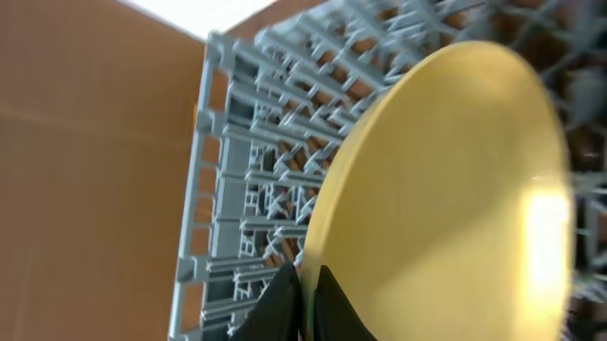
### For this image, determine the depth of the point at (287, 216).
38.8 centimeters

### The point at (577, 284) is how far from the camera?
20.5 centimeters

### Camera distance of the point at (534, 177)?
16.6 centimeters

